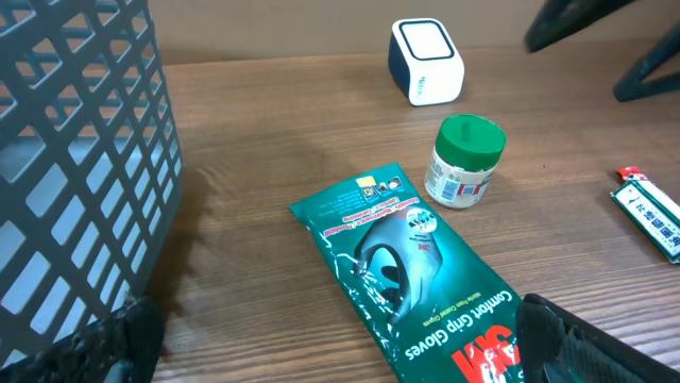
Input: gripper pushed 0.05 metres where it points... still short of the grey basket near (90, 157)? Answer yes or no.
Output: yes
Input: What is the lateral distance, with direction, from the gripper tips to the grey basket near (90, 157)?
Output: Estimate: 14.1 centimetres to the left.
